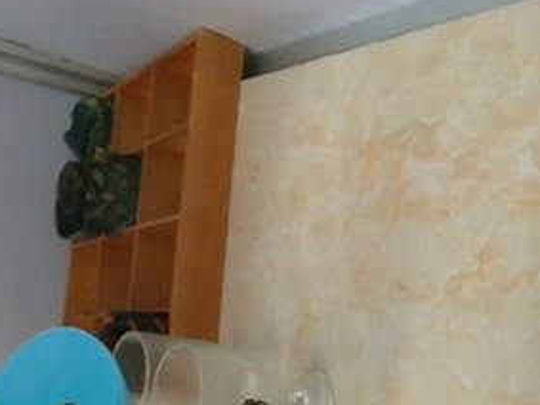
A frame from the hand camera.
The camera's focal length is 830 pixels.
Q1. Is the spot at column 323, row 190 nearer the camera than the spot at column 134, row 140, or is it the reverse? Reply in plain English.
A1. Going with the spot at column 323, row 190.

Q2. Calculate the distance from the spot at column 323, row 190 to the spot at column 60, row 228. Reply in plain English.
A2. Around 37.5cm, point to point.

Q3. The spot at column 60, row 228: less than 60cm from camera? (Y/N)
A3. N.

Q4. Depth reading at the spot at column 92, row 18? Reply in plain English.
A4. Its depth is about 78.9cm.

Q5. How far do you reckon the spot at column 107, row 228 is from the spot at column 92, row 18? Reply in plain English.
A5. My estimate is 20.4cm.

